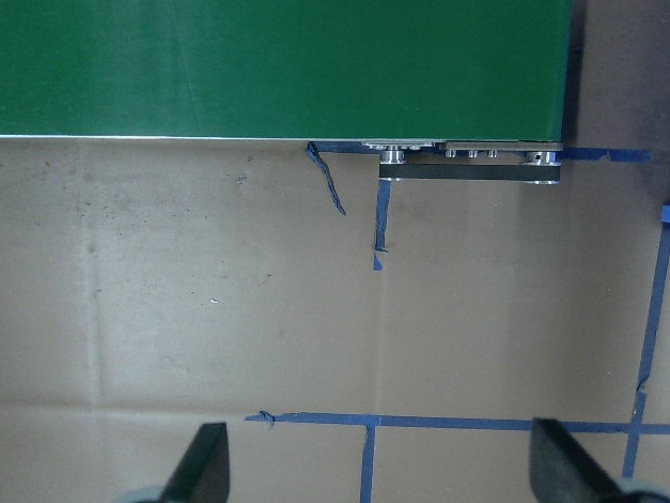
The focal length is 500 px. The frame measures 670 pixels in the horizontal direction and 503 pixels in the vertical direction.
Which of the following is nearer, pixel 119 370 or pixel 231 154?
pixel 231 154

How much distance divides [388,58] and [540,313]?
0.252 meters

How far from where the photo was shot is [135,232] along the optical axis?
42.2cm

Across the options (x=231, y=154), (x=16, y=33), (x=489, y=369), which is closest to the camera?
(x=16, y=33)

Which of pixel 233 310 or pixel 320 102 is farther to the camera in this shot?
pixel 233 310

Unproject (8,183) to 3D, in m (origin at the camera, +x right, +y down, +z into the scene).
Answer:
(-0.273, -0.057, 0.415)

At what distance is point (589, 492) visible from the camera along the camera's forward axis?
11.0 cm

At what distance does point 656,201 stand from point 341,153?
265 mm

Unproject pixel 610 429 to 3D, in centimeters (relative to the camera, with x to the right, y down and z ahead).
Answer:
(25.1, 16.2, 44.7)

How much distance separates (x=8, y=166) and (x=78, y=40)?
0.150 meters

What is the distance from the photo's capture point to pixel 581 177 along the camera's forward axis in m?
0.407

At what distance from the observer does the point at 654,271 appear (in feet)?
1.378

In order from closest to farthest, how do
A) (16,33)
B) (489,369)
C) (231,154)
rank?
(16,33)
(231,154)
(489,369)

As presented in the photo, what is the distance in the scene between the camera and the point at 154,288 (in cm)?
43.1

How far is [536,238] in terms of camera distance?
16.42 inches

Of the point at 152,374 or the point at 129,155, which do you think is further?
the point at 152,374

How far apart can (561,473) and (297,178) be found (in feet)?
1.059

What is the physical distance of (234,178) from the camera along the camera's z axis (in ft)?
1.353

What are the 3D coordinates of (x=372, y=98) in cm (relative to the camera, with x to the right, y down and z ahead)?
(2.5, -10.1, 33.0)

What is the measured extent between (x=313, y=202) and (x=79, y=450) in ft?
1.041

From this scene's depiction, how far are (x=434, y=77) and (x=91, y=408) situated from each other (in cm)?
40.5

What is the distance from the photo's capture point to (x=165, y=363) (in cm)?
44.4

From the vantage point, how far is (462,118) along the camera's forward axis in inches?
13.04
